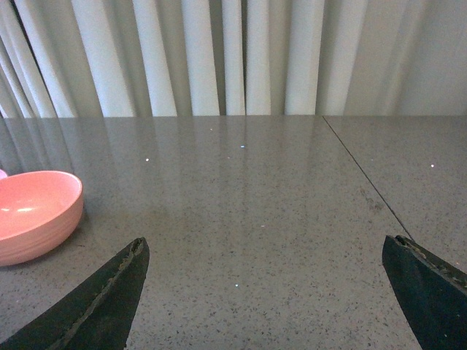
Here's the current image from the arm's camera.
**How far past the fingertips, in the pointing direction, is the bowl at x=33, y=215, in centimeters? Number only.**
21.6

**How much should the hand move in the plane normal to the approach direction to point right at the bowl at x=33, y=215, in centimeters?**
left 26.3 / down 15.4

